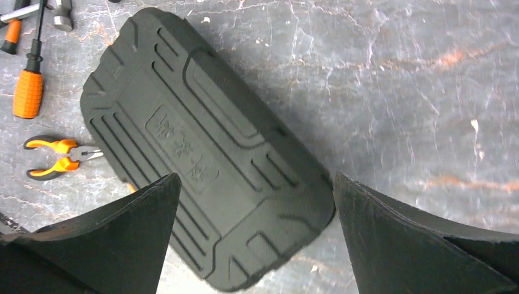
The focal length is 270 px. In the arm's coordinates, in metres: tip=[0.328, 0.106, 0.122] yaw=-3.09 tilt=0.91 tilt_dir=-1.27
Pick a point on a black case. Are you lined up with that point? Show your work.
Black case: pixel (179, 119)
Spot straight below the gripper: (276, 170)
Error right in the picture ≈ -0.083 m
Error up in the picture ≈ 0.040 m
Picture right, in the arm's axes = (cos(yaw), sin(yaw)) = (cos(-3.09), sin(-3.09)) = (-0.999, -0.052)
Picture up, in the arm's axes = (-sin(yaw), cos(yaw)) = (0.052, -0.999)
Move = error right × picture right + error up × picture up = -0.083 × (-0.999, -0.052) + 0.040 × (0.052, -0.999) = (0.085, -0.036) m
Goal = tip + move = (0.328, 0.106) + (0.085, -0.036) = (0.413, 0.070) m
Length of the move = √(0.085² + (-0.036)²) = 0.092 m
Lined up (within 0.02 m)? 0.092 ≥ 0.02, so no
